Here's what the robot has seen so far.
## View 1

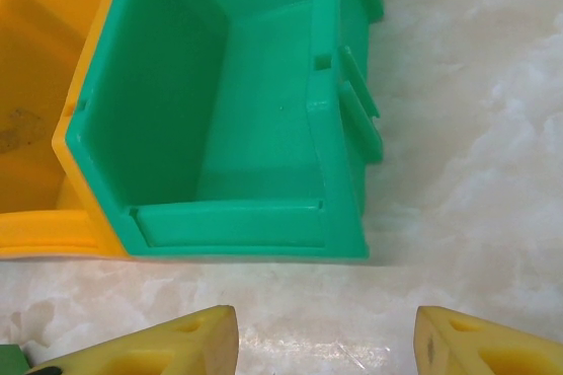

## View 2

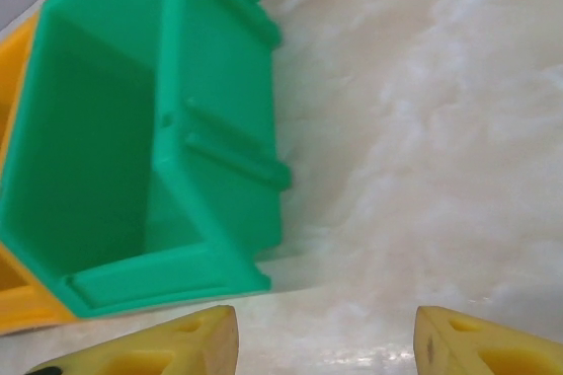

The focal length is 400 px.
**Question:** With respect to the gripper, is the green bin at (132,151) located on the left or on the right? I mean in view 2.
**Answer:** left

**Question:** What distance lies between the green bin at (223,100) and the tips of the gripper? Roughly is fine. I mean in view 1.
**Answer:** 19 centimeters

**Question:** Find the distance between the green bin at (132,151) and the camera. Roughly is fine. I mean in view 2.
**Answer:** 25 centimeters

